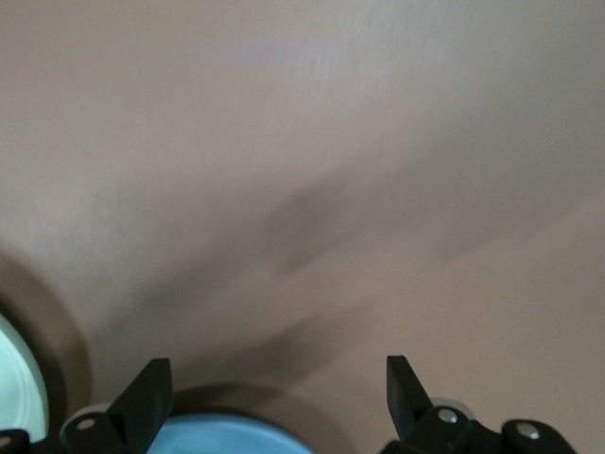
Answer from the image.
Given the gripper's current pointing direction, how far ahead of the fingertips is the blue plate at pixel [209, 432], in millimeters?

68 millimeters

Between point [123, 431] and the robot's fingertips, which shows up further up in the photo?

The robot's fingertips

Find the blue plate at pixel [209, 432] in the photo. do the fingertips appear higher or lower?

Higher

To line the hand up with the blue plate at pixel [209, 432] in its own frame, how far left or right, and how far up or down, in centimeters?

Left by 5.2 centimeters, down by 8.4 centimeters

